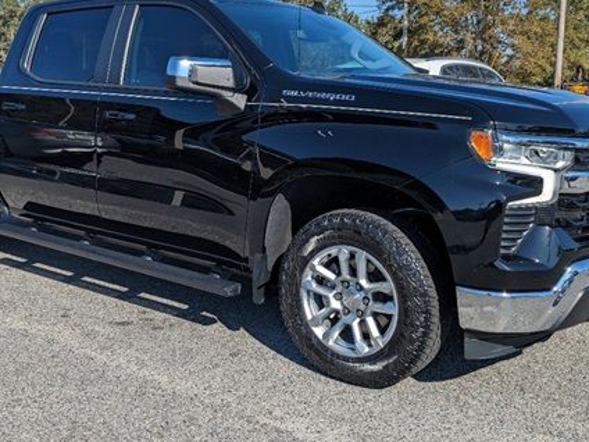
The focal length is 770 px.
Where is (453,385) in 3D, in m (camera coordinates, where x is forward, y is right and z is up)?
(3.93, 0.80, -0.83)

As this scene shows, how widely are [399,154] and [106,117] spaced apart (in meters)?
2.02

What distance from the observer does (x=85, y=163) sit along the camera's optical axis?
15.9ft

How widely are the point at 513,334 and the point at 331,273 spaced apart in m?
0.92

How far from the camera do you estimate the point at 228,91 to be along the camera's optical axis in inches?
159

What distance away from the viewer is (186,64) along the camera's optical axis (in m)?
3.88

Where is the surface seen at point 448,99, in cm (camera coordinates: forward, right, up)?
(345, 69, 55)

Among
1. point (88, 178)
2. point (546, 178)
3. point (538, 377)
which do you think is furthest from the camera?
point (88, 178)

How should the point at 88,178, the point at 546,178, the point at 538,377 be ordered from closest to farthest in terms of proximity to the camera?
the point at 546,178 < the point at 538,377 < the point at 88,178

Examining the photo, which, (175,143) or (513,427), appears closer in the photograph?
(513,427)

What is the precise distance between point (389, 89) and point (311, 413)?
1.56 metres

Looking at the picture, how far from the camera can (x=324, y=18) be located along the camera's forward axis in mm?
5042

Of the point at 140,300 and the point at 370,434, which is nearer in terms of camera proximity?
the point at 370,434

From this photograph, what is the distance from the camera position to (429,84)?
386 centimetres

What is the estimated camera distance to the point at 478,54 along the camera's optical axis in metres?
33.8

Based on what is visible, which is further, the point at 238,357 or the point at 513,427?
the point at 238,357

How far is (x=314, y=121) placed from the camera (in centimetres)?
379

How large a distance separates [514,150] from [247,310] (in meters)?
2.32

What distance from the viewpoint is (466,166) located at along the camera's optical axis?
11.0 feet

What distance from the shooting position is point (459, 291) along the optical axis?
3457mm

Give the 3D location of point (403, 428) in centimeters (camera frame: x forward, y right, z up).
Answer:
(343, 48, -92)

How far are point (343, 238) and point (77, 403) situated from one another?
1.48 m

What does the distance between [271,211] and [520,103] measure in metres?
1.37
